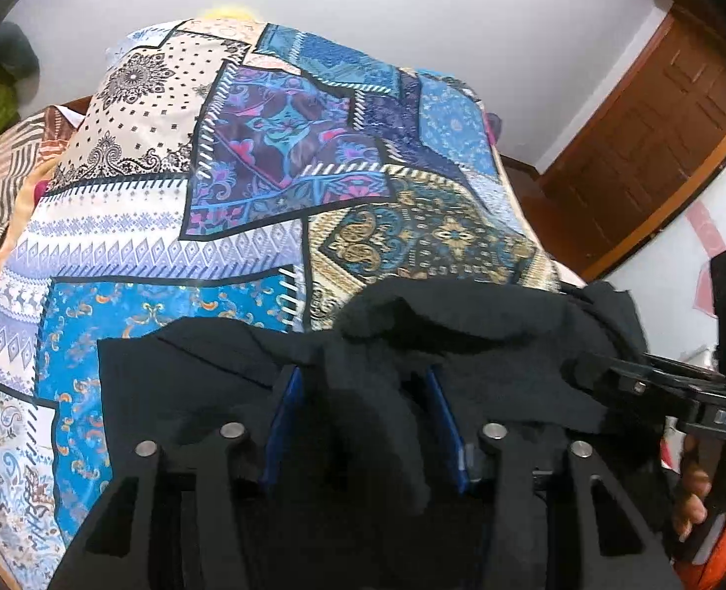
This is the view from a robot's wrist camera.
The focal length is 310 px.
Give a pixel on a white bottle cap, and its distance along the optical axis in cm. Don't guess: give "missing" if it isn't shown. missing
